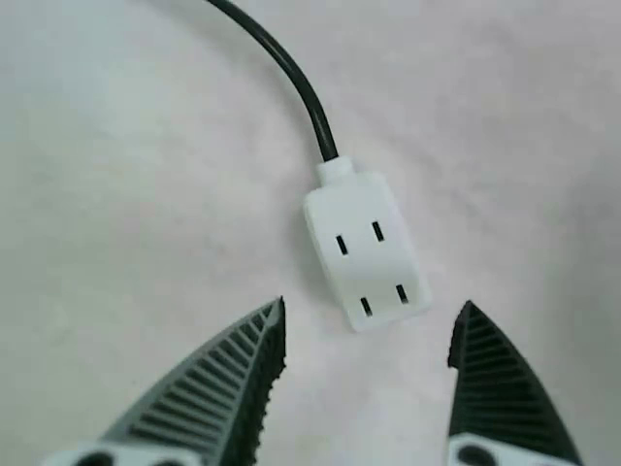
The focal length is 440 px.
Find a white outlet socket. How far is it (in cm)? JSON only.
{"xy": [367, 247], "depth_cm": 13.7}
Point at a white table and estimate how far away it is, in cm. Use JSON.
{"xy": [116, 194], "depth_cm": 16.0}
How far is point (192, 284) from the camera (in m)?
0.165
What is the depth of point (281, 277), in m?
0.162
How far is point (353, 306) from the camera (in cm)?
14.1
